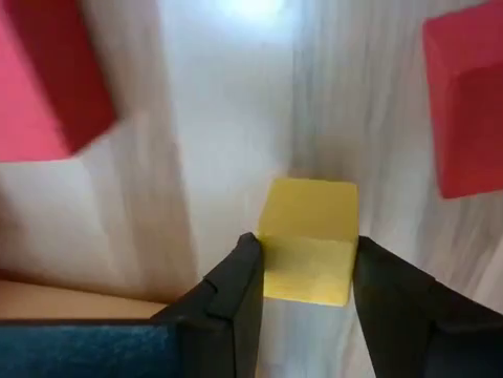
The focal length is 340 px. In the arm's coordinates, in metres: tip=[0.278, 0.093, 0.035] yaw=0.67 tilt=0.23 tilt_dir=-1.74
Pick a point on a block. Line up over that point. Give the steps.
Block: at (307, 232)
Going straight down, the gripper lands at: (309, 251)
Gap right in the image: about -0.001 m
Gap up in the image: about 0.012 m
Image right, in the arm's axes = (cos(yaw), sin(yaw)) = (cos(0.67), sin(0.67)) = (0.784, 0.621)
Image up, in the arm's axes = (-sin(yaw), cos(yaw)) = (-0.621, 0.784)
Move = gap right * image right + gap up * image up = -0.001 * (0.784, 0.621) + 0.012 * (-0.621, 0.784) = (-0.008, 0.009) m
Goal = tip + move = (0.278, 0.093) + (-0.008, 0.009) = (0.270, 0.102) m
Length of the move = sqrt((-0.008)^2 + 0.009^2) = 0.012 m
Already lined up (within 0.02 m)? 0.012 < 0.02, so yes
